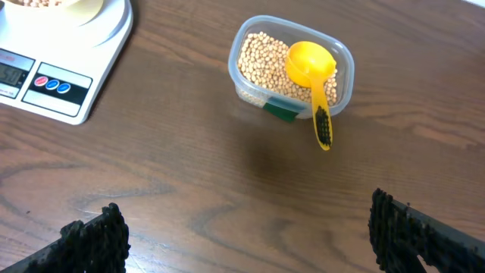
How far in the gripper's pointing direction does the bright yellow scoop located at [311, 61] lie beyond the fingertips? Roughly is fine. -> approx. 11 in
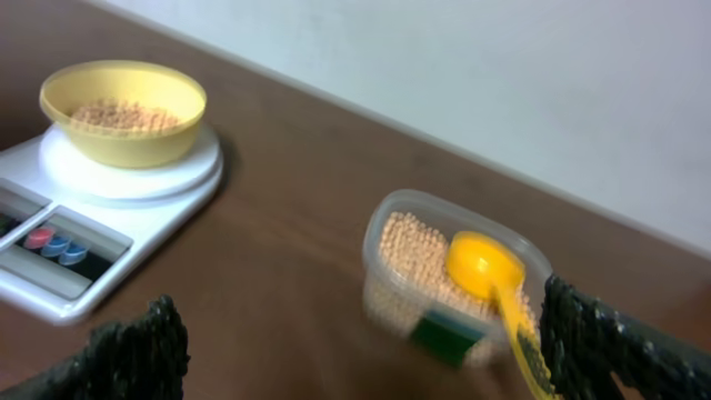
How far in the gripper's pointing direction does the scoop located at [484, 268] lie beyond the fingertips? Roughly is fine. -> approx. 7 in
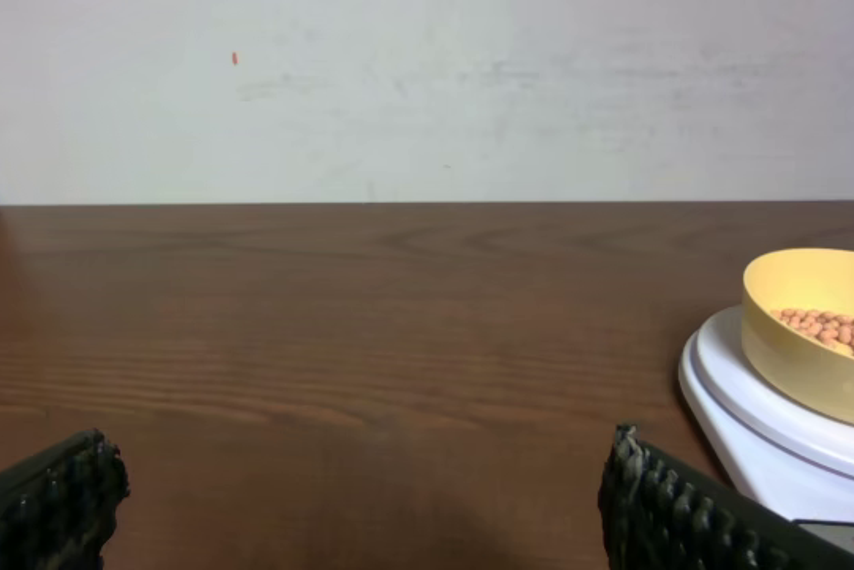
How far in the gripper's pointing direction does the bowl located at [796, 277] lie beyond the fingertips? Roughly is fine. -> approx. 8 in
